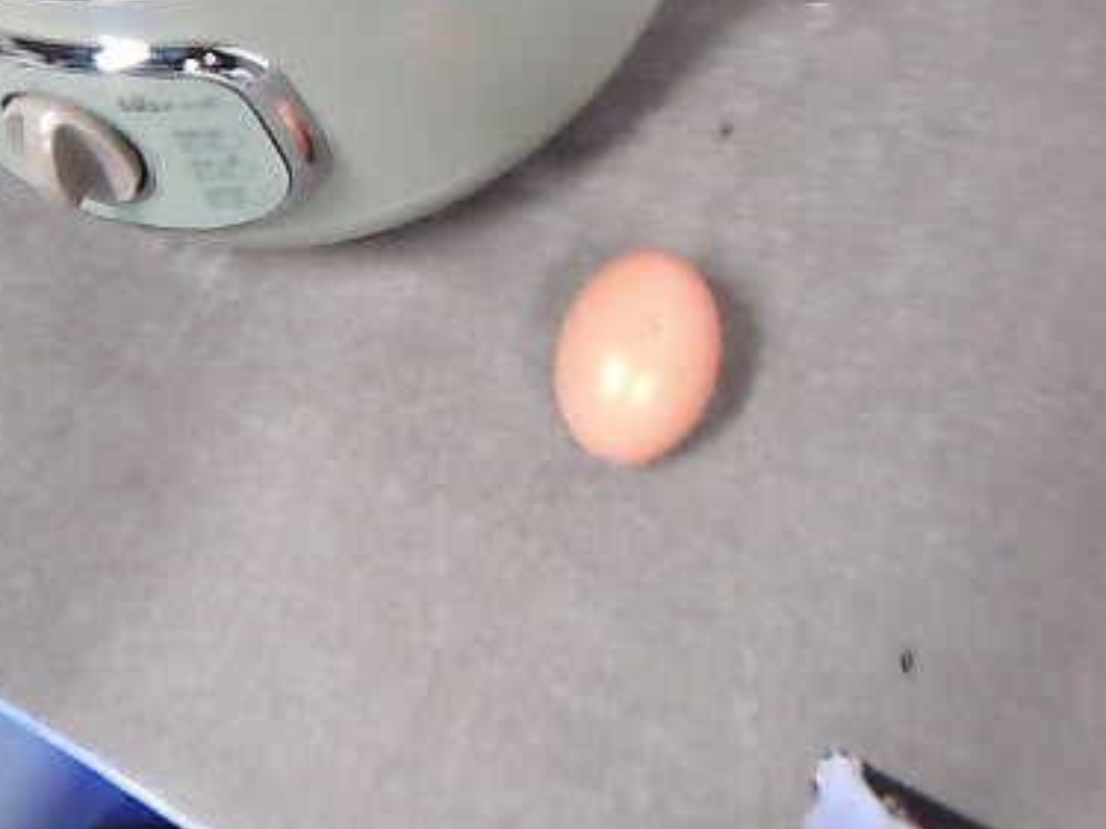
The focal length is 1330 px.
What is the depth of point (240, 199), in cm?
35.5
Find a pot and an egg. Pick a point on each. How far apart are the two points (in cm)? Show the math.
Pot: at (393, 30), depth ≈ 31.7 cm
Egg: at (635, 358), depth ≈ 34.7 cm
Gap across the image ≈ 9.8 cm
Depth gap = 34.7 − 31.7 = 3.0 cm
Distance = √(gap across the image² + depth gap²) = √(9.8² + 3.0²) = 10.2 cm
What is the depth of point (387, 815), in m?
0.364
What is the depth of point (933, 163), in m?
0.382
